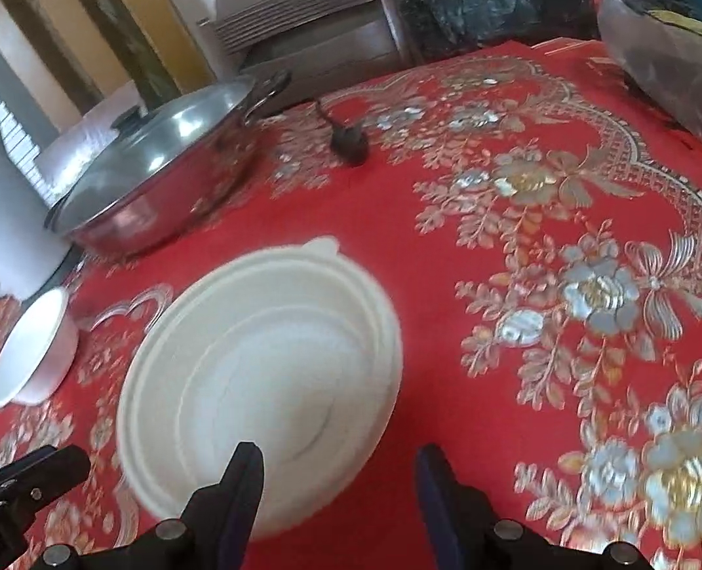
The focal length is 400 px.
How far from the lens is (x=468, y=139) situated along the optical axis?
32.3 centimetres

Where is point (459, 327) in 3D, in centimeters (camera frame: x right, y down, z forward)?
(5.7, 2.1, 20.7)

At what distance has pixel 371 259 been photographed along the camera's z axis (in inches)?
10.34

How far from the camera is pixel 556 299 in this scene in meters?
0.197

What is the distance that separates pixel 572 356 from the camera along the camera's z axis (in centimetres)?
17.4

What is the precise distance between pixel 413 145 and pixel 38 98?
1019 millimetres

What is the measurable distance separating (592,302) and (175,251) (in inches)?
13.40

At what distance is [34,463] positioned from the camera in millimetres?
123

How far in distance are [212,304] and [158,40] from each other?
0.854m

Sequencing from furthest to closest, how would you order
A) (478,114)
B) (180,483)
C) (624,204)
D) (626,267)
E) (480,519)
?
(478,114) → (624,204) → (626,267) → (180,483) → (480,519)

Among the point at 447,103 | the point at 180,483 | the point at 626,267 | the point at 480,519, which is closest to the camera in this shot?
the point at 480,519

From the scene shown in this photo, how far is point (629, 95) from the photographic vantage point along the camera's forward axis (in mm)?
310

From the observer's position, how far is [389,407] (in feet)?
0.458

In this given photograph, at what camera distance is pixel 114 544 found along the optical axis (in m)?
0.178

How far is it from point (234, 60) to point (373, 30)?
299mm

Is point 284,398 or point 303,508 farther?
point 284,398

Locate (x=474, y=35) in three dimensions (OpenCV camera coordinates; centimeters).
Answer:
(18.5, -38.8, 51.1)

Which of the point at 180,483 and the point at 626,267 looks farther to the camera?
the point at 626,267

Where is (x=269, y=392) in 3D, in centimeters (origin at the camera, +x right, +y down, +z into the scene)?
(-4.5, 5.8, 21.3)

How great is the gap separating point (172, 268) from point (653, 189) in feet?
1.301

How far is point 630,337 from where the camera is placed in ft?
0.553

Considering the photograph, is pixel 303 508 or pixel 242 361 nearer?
pixel 303 508
